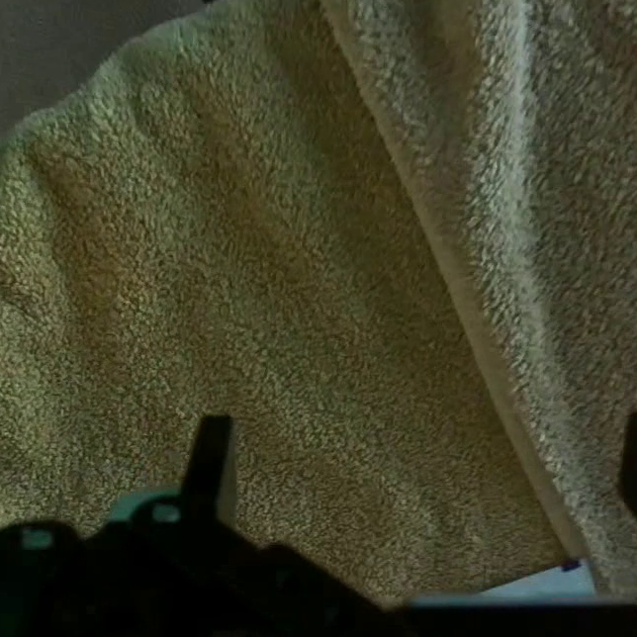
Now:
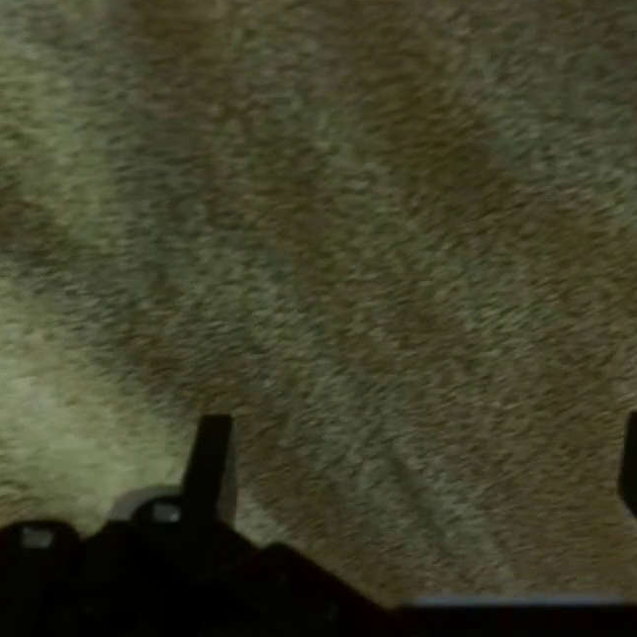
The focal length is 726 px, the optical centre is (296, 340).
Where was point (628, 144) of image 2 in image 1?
[362, 427]
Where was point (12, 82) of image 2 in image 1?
out of view
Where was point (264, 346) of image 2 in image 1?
hidden
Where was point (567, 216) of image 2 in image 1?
[325, 466]
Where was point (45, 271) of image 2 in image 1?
[5, 473]
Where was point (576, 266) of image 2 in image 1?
[335, 498]
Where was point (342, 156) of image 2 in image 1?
[185, 420]
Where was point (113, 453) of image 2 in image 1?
hidden
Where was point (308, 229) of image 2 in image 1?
[163, 460]
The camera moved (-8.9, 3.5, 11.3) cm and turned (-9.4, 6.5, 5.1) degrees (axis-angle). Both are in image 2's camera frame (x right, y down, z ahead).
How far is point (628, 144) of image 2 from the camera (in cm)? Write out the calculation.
Match in image 1: (362, 427)
Lens distortion: small
Without the rotation = (362, 427) rotated by (9.4, -6.5, -5.1) degrees = (281, 305)
Disparity in x = 281 − 628 = -347 px
Pixels from centre = 281 − 296 = -15 px
Depth = (focal length × move right − pixels from centre × move ahead) ÷ disparity = (726 × (-8.9) − (-15) × 11.3) ÷ (-347) = (-6461.4 − (-169.5)) ÷ (-347) = -6291.9 ÷ (-347) = 18.1 cm
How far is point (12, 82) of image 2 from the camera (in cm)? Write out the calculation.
Match in image 1: out of view, so can't triangulate
Depth ≈ 15.9 cm
